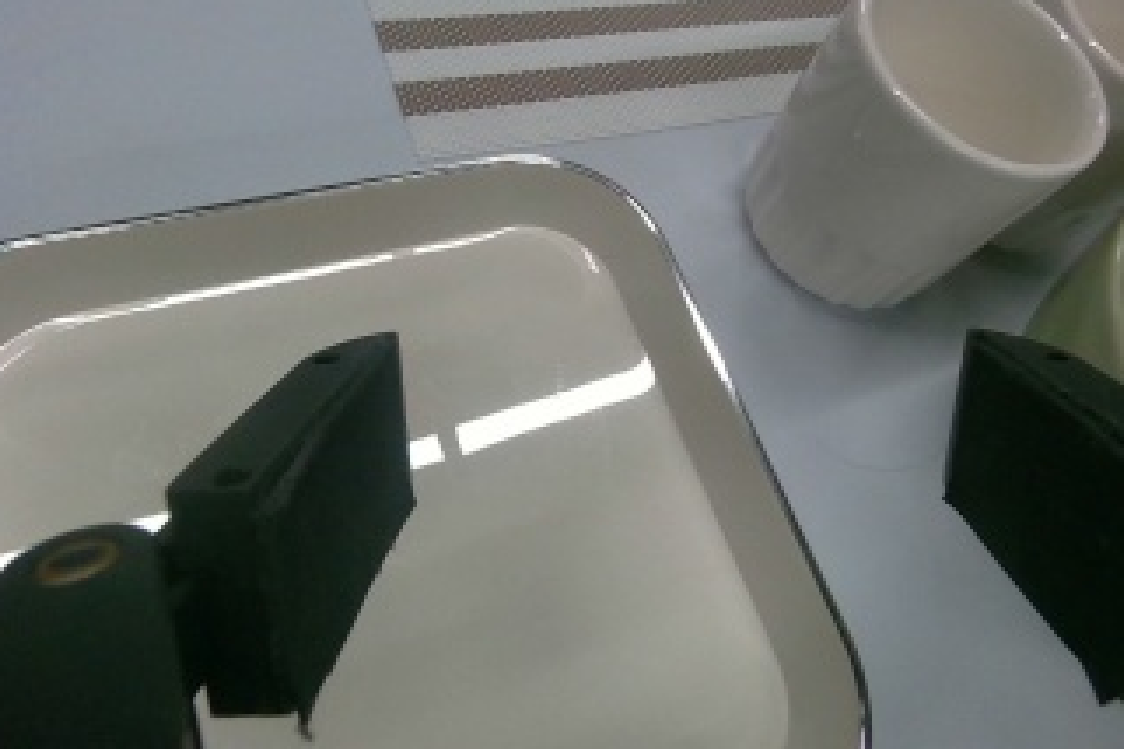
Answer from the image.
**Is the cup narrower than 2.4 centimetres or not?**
no

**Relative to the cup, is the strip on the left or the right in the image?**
left

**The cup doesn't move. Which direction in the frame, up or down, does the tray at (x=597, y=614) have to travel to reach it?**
up

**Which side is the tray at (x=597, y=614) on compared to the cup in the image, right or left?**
left

